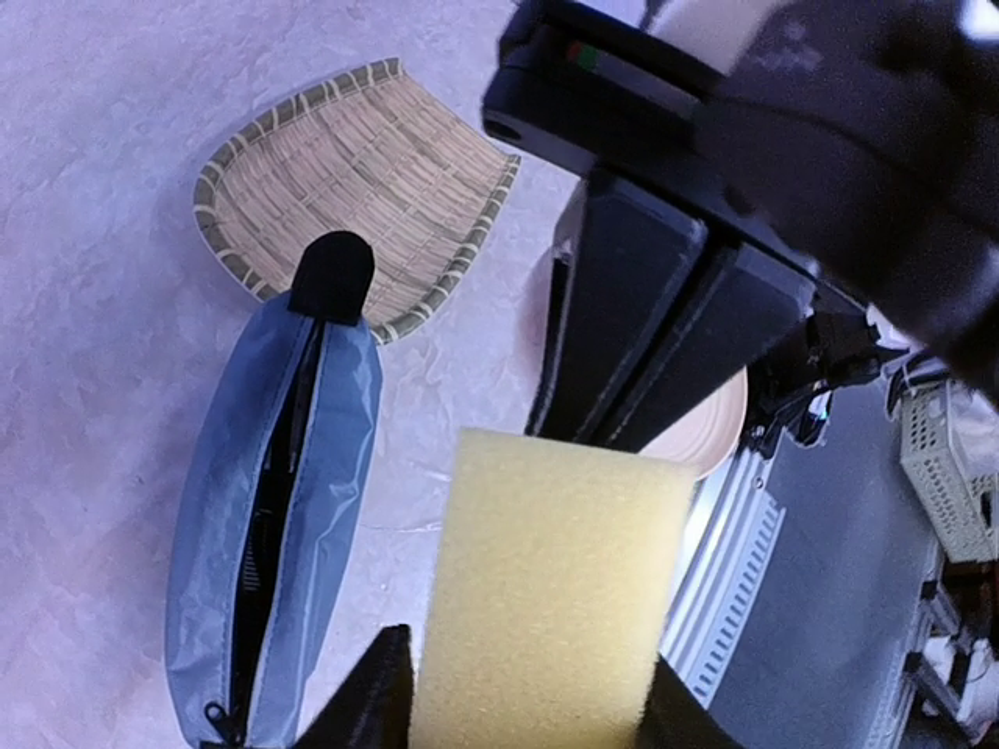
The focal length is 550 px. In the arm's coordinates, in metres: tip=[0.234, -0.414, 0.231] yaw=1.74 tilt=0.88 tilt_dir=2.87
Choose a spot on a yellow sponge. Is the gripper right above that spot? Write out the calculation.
Yellow sponge: at (559, 542)
Where the gripper would land: (324, 580)
Offset right in the image ≈ -0.011 m (measured parallel to the ground, though from here the point appears right of the landing spot)
Offset up in the image ≈ 0.019 m
Image right, in the arm's axes = (cos(yaw), sin(yaw)) = (cos(1.74), sin(1.74)) = (-0.168, 0.986)
Image up, in the arm's axes = (-sin(yaw), cos(yaw)) = (-0.986, -0.168)
Move = offset right * image right + offset up * image up = -0.011 * (-0.168, 0.986) + 0.019 * (-0.986, -0.168) = (-0.017, -0.014) m
Goal = tip + move = (0.234, -0.414) + (-0.017, -0.014) = (0.217, -0.428) m
Distance to move = sqrt((-0.017)^2 + (-0.014)^2) = 0.022 m
Lined up (within 0.02 m)? 0.022 >= 0.02, so no
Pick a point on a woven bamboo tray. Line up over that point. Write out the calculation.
Woven bamboo tray: at (362, 155)
Where the gripper would land: (324, 580)
Offset right in the image ≈ 0.000 m
Offset up in the image ≈ 0.271 m
Image right, in the arm's axes = (cos(yaw), sin(yaw)) = (cos(1.74), sin(1.74)) = (-0.168, 0.986)
Image up, in the arm's axes = (-sin(yaw), cos(yaw)) = (-0.986, -0.168)
Move = offset right * image right + offset up * image up = 0.000 * (-0.168, 0.986) + 0.271 * (-0.986, -0.168) = (-0.267, -0.046) m
Goal = tip + move = (0.234, -0.414) + (-0.267, -0.046) = (-0.033, -0.460) m
Distance to move = sqrt((-0.267)^2 + (-0.046)^2) = 0.271 m
Lined up before moving (within 0.02 m)? 0.271 >= 0.02, so no
